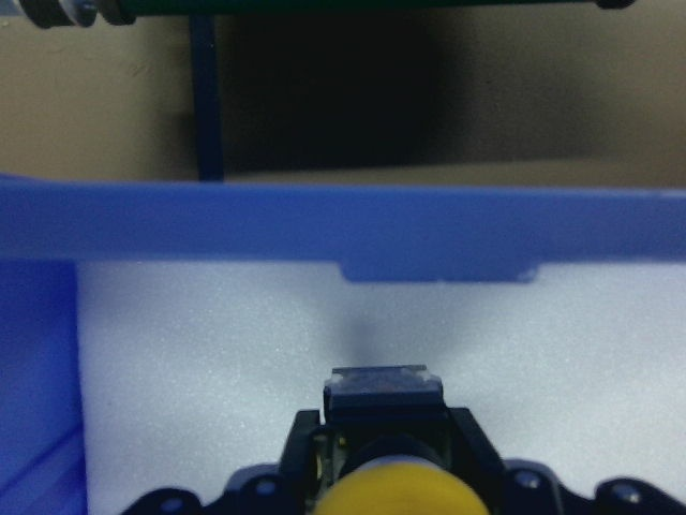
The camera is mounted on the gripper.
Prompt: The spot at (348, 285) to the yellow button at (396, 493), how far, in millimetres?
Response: 95 millimetres

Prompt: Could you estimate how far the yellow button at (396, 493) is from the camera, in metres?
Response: 0.107 metres

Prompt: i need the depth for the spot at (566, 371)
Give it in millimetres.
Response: 198 millimetres

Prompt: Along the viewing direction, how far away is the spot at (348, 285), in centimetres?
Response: 19.2 centimetres

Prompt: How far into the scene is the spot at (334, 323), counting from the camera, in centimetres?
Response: 19.4 centimetres

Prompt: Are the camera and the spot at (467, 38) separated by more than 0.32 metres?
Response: no

